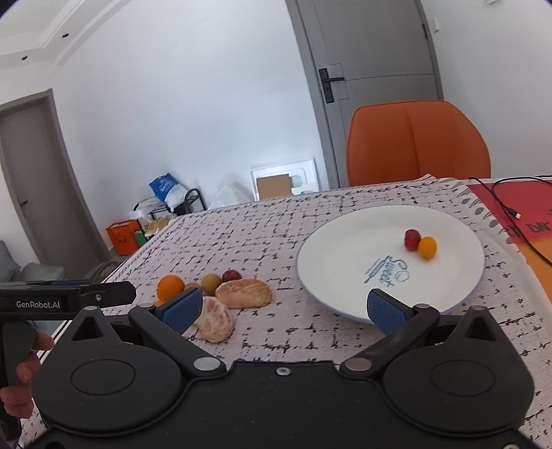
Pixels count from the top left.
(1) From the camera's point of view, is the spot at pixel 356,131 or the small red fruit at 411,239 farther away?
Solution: spot at pixel 356,131
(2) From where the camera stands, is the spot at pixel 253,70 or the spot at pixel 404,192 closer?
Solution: spot at pixel 404,192
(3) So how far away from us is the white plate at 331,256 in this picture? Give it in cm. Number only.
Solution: 30.8
